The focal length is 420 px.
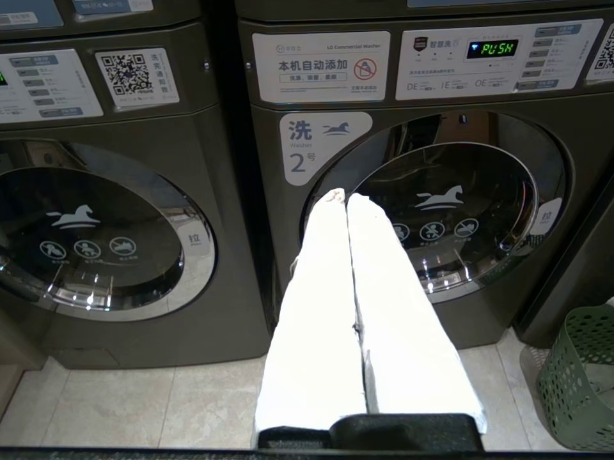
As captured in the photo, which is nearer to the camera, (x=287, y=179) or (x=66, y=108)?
(x=66, y=108)

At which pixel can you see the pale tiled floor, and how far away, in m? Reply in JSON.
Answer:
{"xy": [153, 408], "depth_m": 1.241}

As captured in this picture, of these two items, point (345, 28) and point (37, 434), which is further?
point (37, 434)

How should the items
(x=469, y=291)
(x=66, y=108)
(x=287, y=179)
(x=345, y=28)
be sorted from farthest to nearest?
(x=469, y=291), (x=287, y=179), (x=66, y=108), (x=345, y=28)

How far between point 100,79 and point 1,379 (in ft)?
3.899

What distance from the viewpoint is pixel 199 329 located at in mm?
1166

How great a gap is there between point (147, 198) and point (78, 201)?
5.37 inches

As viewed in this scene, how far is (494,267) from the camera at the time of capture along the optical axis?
3.282 ft

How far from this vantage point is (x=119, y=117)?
0.677 m

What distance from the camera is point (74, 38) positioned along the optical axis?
1.903ft

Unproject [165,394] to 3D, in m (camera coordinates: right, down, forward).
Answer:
(-0.426, 0.499, 1.267)

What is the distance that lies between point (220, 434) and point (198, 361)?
22.5cm

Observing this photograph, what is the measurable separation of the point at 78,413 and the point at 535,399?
4.424ft

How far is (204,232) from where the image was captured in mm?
895

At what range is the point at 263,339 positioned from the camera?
4.081ft

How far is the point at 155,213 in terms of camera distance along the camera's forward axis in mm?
846

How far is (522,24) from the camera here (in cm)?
58.3

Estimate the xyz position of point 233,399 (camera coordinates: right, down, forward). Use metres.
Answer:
(-0.216, 0.504, 1.241)
